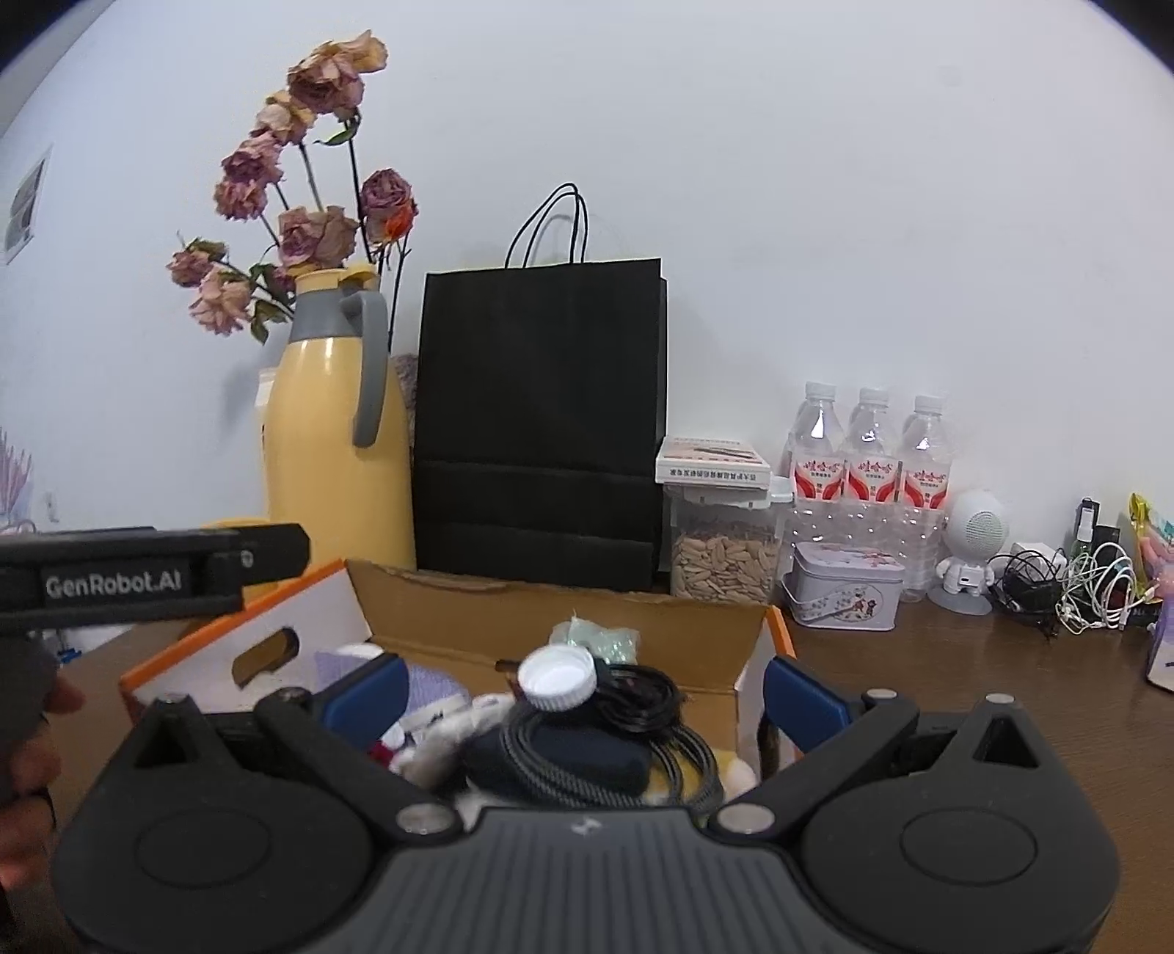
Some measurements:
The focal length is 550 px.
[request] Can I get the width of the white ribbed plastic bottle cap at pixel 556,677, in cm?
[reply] about 3.1 cm
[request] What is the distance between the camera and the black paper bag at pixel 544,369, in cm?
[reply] about 50.8 cm
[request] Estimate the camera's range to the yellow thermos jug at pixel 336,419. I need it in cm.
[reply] about 40.9 cm
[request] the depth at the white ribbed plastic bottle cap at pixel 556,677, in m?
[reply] about 0.206 m
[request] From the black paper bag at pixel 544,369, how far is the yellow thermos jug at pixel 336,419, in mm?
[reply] about 202 mm
